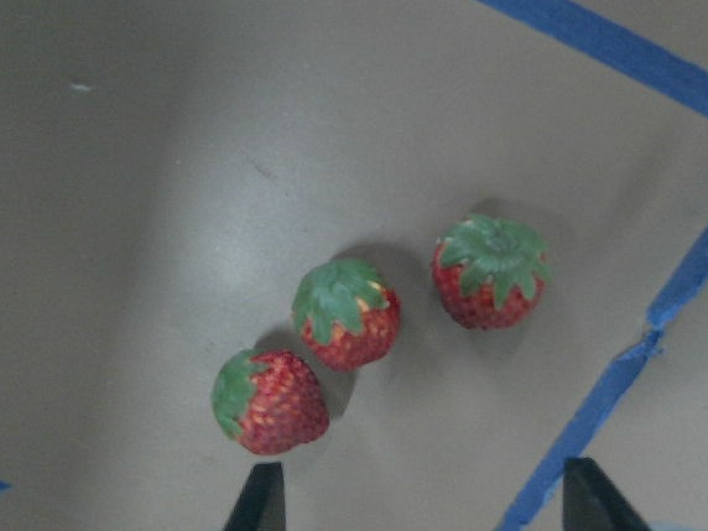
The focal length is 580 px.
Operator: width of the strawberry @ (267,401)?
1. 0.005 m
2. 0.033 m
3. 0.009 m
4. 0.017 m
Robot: 2. 0.033 m
